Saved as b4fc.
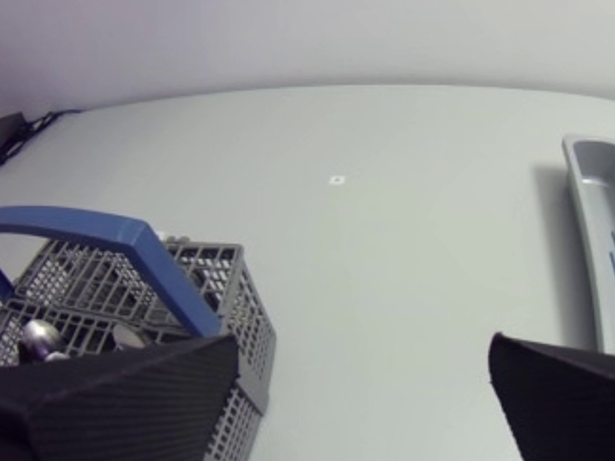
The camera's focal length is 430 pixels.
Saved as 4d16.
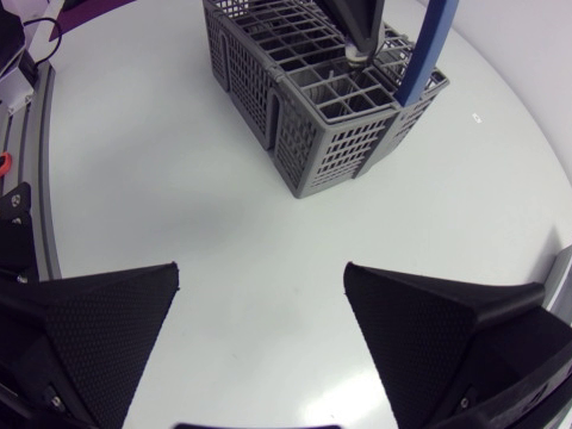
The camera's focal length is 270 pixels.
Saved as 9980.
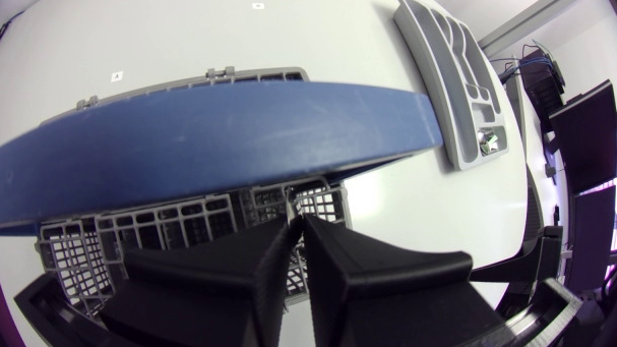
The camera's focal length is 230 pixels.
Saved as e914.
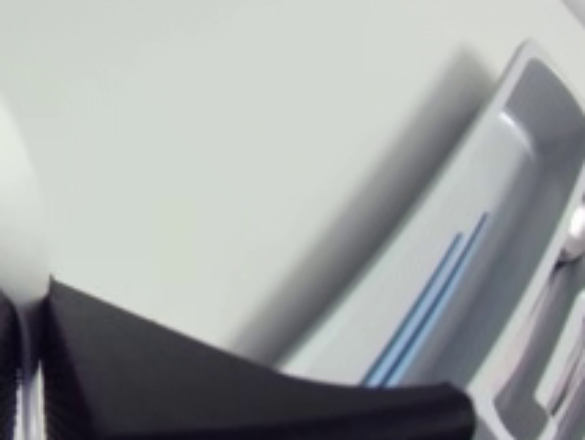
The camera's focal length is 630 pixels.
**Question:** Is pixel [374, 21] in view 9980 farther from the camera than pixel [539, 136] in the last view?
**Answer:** no

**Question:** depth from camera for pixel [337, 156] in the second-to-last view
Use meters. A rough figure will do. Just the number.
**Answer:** 0.04

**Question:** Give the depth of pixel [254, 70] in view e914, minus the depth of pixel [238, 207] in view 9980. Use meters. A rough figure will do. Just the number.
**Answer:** 0.24

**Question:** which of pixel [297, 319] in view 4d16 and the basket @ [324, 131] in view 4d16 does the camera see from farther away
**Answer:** pixel [297, 319] in view 4d16

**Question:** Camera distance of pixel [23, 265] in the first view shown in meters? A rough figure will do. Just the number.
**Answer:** 0.54

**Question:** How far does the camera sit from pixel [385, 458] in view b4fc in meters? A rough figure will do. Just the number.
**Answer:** 0.29

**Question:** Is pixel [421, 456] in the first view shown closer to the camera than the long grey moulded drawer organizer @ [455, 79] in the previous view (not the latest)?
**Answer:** yes

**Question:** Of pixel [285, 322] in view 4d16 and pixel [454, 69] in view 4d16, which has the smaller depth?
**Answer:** pixel [285, 322] in view 4d16

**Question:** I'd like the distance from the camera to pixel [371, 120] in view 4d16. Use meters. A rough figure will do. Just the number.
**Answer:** 0.16

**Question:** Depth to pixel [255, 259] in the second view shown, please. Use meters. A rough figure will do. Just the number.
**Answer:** 0.24

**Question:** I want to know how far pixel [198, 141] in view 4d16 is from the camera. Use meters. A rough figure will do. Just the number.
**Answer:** 0.28

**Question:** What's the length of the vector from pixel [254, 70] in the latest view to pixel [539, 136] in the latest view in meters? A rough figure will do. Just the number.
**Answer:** 0.23

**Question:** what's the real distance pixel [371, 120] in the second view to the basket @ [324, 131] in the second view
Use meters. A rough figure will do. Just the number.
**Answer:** 0.03

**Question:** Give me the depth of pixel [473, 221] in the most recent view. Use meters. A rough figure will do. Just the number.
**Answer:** 0.41

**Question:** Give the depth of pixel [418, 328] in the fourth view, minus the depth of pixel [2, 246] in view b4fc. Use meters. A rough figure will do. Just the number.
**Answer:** -0.24

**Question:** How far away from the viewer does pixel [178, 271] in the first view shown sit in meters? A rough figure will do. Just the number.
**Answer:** 0.22

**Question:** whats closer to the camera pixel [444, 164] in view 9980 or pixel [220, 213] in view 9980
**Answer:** pixel [220, 213] in view 9980

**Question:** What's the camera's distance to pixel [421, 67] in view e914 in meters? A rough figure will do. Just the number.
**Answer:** 0.44

